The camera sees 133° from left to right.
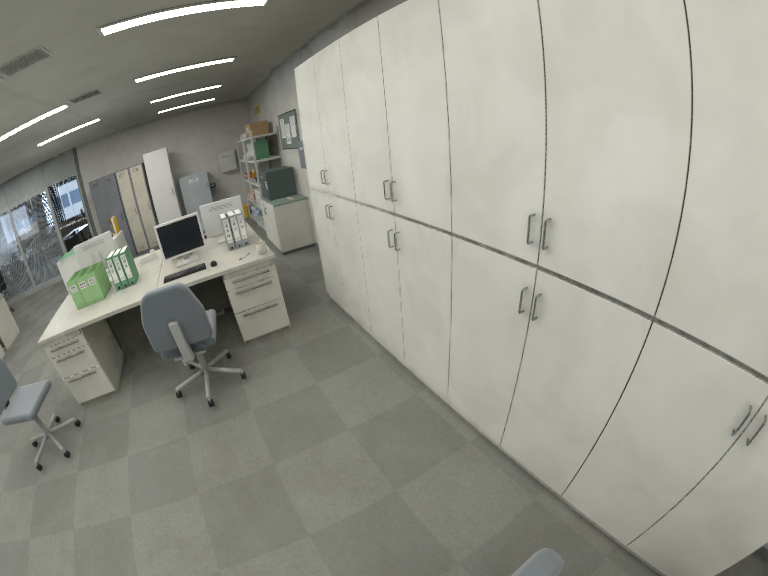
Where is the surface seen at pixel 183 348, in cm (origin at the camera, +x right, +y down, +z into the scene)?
(-126.7, 38.2, 180.5)

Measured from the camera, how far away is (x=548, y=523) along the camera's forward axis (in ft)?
3.798

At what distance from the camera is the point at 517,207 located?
1.064 m

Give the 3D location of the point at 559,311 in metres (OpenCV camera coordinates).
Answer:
(0.612, 0.082, 1.041)

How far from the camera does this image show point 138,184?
5.000 m

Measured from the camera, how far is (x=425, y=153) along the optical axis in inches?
54.17

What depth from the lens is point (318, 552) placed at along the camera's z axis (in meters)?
1.165

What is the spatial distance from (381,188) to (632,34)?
145.1 cm

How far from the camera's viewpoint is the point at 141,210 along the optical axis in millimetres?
5215

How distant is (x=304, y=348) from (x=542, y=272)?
200.6cm

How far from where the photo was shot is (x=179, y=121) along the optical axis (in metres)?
5.483

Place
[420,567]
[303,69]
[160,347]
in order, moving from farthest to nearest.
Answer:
[303,69], [160,347], [420,567]

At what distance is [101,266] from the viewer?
2157 mm

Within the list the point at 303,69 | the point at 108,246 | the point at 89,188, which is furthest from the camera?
the point at 89,188

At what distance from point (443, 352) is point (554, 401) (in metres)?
0.726

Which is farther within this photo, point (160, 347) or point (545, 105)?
point (160, 347)

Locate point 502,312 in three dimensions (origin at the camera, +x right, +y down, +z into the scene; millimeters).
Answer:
(486, 100, 1297)

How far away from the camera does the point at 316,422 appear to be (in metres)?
1.904

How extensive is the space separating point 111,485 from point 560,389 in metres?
2.592

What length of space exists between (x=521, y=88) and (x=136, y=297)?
271.8cm

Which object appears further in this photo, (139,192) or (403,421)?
(139,192)

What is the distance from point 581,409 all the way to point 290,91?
4545 mm

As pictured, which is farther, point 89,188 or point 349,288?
point 89,188
